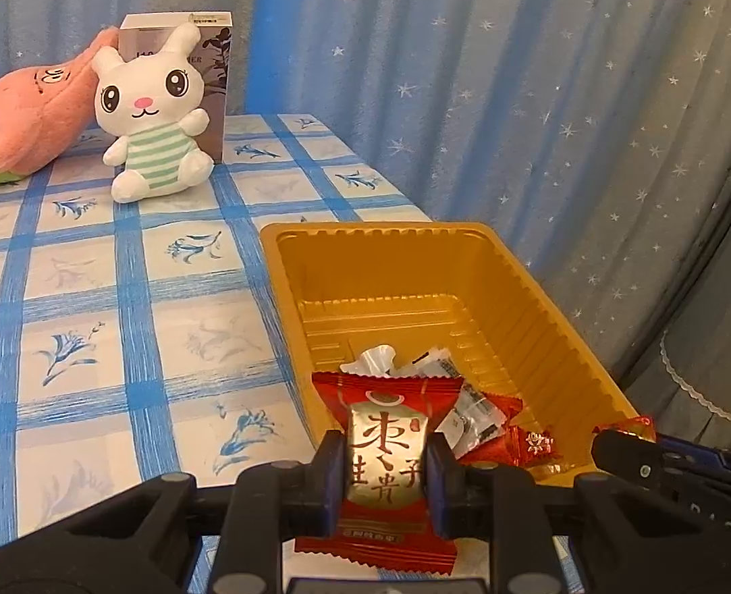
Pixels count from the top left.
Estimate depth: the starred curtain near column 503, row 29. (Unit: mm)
732
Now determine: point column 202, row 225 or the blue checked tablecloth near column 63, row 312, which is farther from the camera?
point column 202, row 225
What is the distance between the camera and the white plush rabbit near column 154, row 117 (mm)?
474
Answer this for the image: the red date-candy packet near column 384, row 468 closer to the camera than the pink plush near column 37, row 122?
yes
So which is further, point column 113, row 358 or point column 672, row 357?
point column 672, row 357
